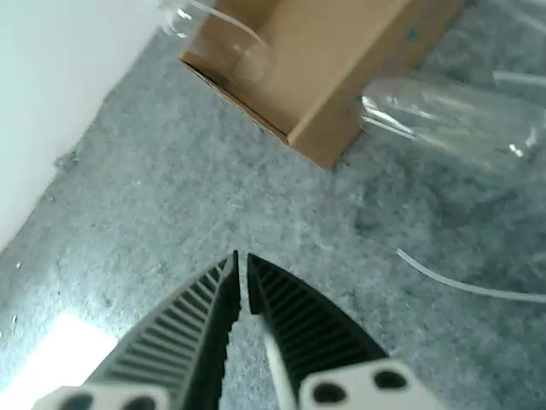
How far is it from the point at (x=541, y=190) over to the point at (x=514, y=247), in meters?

Approx. 0.033 meters.

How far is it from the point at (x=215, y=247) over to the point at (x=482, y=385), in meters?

Approx. 0.218 meters.

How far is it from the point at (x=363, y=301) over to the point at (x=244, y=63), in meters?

Approx. 0.264 meters.

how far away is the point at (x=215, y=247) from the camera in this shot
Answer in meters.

Approx. 0.337 meters.

